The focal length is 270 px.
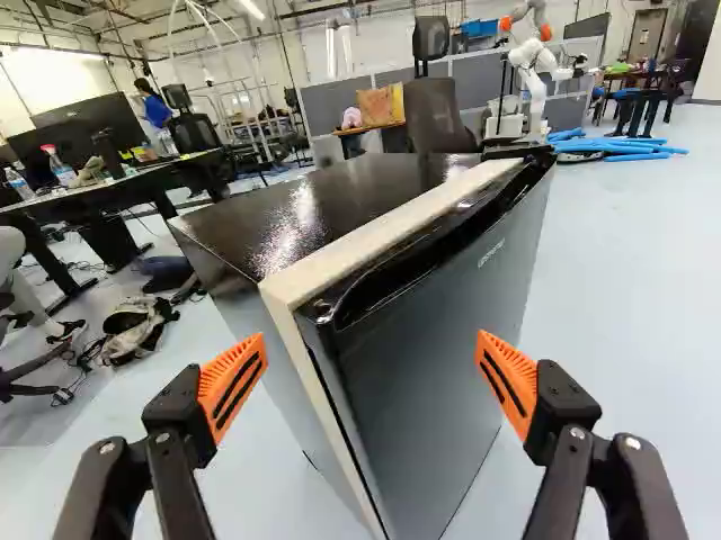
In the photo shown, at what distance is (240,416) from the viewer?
99.0 cm

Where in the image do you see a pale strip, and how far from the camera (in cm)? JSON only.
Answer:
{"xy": [376, 232], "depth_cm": 25.6}

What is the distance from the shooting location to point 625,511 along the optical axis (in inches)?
3.42

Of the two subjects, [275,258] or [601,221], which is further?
[601,221]

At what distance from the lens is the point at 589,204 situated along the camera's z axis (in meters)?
2.090

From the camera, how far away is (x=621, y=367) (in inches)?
36.63

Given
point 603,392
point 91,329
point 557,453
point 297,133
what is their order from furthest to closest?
point 297,133
point 91,329
point 603,392
point 557,453

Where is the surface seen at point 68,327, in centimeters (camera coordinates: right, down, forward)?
(-187.1, 27.9, 159.6)

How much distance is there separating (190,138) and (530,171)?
8.199 ft

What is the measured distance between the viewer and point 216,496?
78.1 centimetres

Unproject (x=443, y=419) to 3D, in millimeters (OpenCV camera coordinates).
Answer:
(104, 199, 390)

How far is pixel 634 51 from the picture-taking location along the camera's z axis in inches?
220.30

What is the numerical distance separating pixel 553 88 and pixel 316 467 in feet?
13.864

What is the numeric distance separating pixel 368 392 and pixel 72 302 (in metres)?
2.987

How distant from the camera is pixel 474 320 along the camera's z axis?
0.360m

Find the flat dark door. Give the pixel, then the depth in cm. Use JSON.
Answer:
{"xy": [434, 359], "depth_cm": 30.2}

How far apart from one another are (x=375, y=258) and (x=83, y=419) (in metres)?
1.601

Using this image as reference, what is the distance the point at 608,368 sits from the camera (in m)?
0.934

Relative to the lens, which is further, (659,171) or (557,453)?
(659,171)
